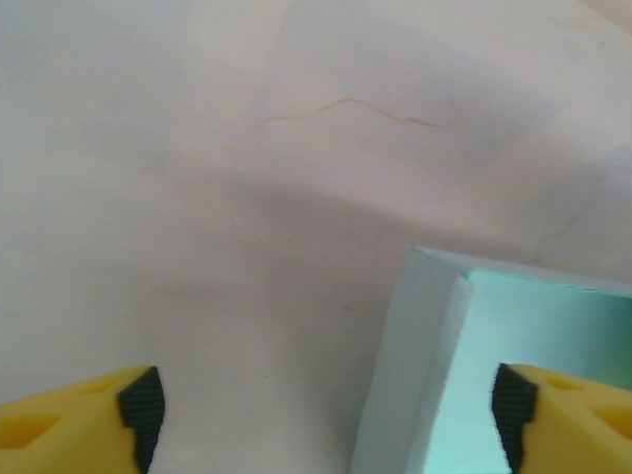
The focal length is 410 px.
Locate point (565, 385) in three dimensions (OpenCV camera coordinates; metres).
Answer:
(0.048, 0.029, 0.078)

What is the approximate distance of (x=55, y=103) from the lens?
0.589 feet

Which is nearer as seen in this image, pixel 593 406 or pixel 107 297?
pixel 593 406

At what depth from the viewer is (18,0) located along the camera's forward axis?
0.191 metres

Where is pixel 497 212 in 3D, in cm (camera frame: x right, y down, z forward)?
(11.9, -1.6, 26.5)

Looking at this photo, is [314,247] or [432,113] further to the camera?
[432,113]

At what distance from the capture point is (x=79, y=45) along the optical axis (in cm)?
19.4

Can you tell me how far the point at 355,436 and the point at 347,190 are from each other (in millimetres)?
121

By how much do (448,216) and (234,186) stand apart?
129mm

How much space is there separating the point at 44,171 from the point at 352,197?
0.142 meters

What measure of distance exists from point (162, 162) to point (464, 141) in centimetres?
19.7

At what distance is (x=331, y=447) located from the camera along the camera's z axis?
0.170 meters

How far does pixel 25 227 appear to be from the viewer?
15.7cm

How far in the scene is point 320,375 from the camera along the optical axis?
180 millimetres

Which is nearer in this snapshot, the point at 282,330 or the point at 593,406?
the point at 593,406

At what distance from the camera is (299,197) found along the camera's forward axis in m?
0.210

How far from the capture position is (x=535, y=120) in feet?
1.065

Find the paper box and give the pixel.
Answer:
[410, 379]
